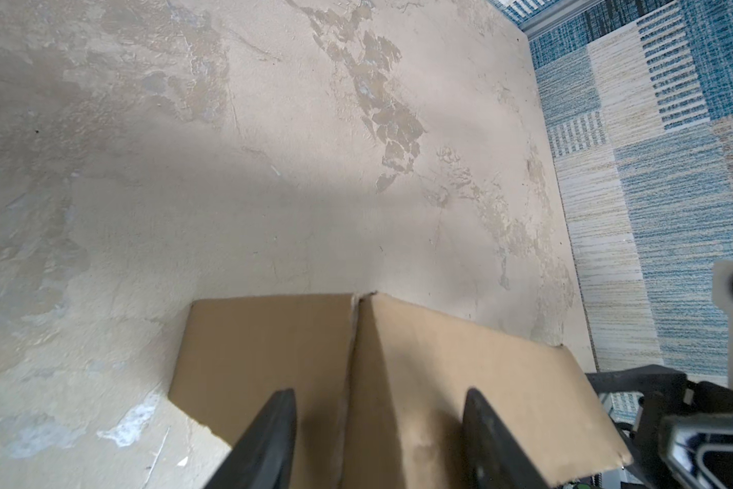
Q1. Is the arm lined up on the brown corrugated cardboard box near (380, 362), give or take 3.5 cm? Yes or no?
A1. yes

